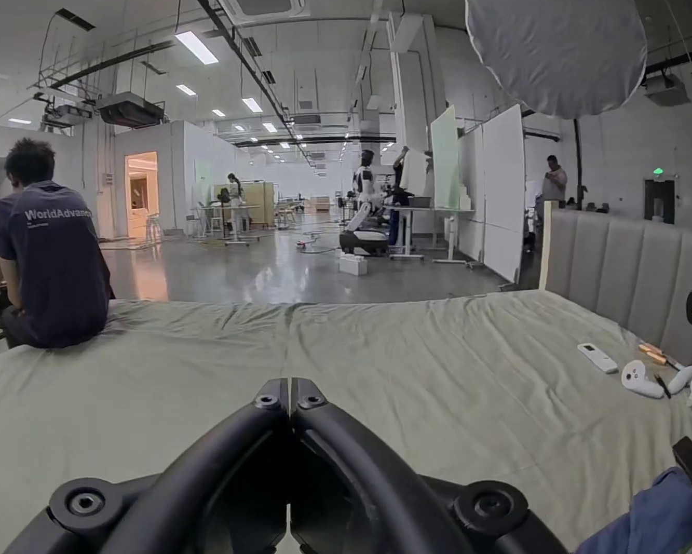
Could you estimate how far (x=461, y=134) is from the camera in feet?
12.92

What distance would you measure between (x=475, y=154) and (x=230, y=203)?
483.0 centimetres

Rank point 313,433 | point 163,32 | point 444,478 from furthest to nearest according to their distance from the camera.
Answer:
1. point 163,32
2. point 444,478
3. point 313,433

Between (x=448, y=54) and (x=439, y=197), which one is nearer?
(x=439, y=197)

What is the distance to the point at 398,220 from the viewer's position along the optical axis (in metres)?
4.85

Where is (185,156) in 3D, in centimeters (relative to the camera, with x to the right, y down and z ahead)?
(-365.9, -281.0, 574.0)

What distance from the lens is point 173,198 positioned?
19.474ft

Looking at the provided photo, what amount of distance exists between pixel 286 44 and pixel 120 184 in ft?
17.44

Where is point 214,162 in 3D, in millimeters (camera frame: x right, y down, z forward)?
(-3336, -2970, 6695)

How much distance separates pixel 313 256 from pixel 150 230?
3.92m

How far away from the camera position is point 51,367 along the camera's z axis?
46.0 centimetres

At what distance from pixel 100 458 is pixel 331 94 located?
27.753 ft

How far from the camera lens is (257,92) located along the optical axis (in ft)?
20.47

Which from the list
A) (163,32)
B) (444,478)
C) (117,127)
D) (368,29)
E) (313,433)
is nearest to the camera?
(313,433)

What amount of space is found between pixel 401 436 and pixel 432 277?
301.3 cm

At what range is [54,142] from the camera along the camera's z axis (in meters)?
3.95

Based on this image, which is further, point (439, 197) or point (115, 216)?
point (115, 216)

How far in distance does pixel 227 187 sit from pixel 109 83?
4.04m

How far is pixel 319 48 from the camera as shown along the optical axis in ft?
17.93

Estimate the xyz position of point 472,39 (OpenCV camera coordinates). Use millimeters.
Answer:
(621, -1006, 957)

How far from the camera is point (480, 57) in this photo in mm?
1030

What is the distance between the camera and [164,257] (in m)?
4.32
